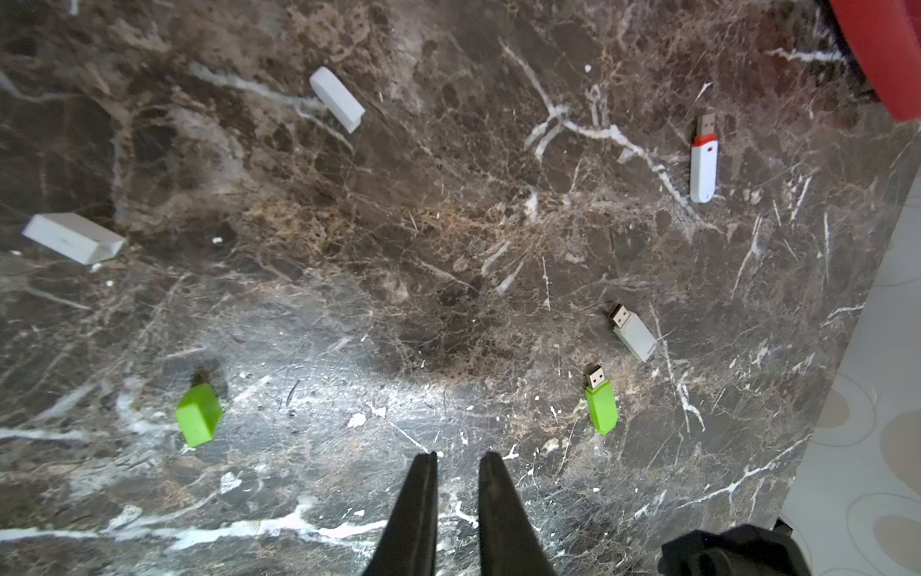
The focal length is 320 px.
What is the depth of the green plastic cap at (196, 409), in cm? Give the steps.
True size ≈ 2.1 cm
Endpoints: (188, 390), (211, 440)
Size in the image = √((211 - 188)² + (440 - 390)²) = 55 px
Distance from the camera = focal length × true size / size in the image = 320 × 2.1 / 55 = 12.2 cm
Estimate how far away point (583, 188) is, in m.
0.198
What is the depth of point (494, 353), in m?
0.200
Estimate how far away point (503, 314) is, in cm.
19.6
